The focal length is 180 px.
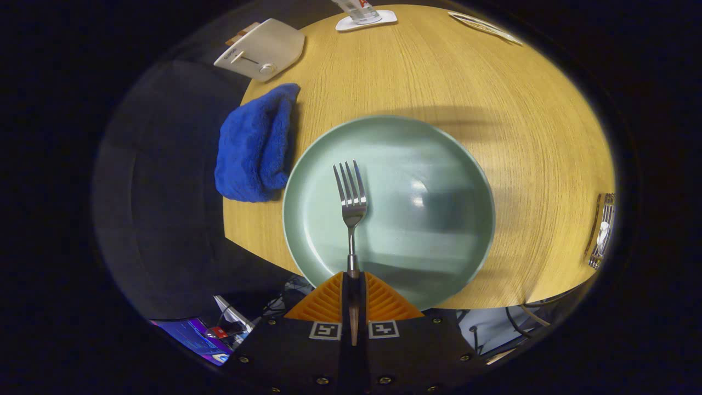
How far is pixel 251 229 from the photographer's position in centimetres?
28.3

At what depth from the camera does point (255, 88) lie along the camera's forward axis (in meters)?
0.308

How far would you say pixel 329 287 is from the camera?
4.56 inches

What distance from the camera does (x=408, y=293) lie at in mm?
146

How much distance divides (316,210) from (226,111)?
0.601 meters

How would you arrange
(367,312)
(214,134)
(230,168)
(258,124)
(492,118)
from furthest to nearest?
(214,134)
(230,168)
(258,124)
(492,118)
(367,312)

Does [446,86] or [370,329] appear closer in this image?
[370,329]

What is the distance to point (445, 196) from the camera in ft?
0.455

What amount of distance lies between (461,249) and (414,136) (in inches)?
4.59

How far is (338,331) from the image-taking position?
0.199 ft

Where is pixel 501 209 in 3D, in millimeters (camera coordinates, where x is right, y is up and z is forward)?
(132, -5, 123)

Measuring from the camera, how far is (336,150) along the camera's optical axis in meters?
0.182

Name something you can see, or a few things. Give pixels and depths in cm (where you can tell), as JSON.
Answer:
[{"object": "plate", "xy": [439, 164], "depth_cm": 13.8}, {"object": "blue cloth", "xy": [255, 147], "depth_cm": 17.8}, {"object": "fork", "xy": [351, 210], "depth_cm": 16.3}, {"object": "holder", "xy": [602, 230]}, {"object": "table", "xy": [428, 77], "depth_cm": 14.4}, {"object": "white coaster", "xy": [384, 17]}]

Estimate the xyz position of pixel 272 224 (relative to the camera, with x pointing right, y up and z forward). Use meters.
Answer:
(-0.125, -0.033, 0.250)

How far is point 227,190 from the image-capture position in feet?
0.745

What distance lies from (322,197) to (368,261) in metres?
0.094

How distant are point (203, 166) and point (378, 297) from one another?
61.8cm

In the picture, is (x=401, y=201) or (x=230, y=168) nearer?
(x=401, y=201)
